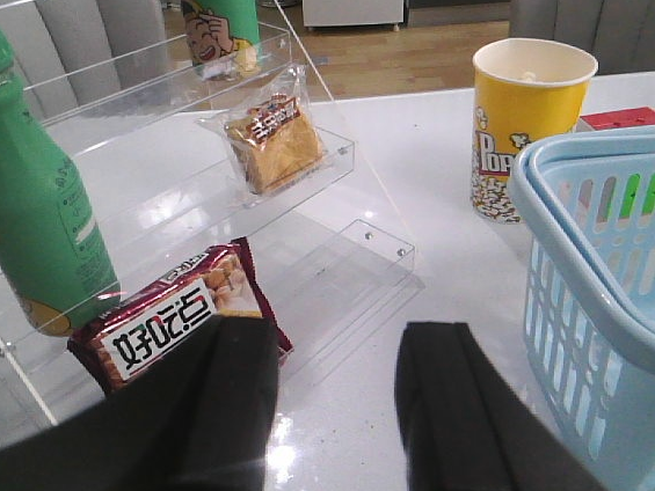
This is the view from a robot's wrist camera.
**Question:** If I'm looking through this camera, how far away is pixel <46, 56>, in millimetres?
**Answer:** 1435 mm.

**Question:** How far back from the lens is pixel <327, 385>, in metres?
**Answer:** 0.492 m.

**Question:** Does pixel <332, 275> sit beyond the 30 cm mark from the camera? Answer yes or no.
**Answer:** Yes.

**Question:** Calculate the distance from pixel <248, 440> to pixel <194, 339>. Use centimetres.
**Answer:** 3.1 cm.

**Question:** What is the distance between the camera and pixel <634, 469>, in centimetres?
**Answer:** 36.5 cm.

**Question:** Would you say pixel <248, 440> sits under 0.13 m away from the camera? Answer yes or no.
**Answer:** Yes.

